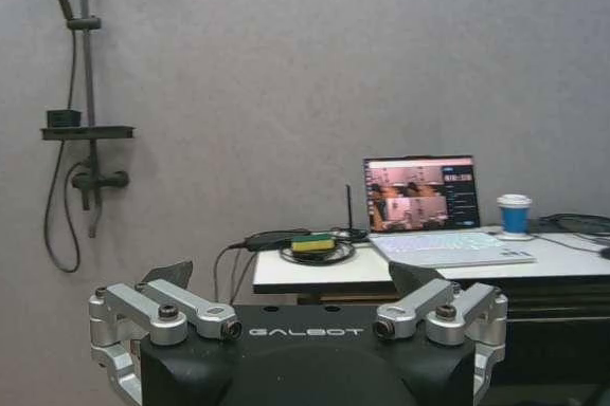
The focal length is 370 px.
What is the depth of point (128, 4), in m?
1.199
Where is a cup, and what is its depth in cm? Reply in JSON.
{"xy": [515, 205], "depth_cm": 107.8}
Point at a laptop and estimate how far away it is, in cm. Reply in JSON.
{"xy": [420, 198], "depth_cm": 107.8}
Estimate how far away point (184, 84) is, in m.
1.223
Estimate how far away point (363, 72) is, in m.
1.233
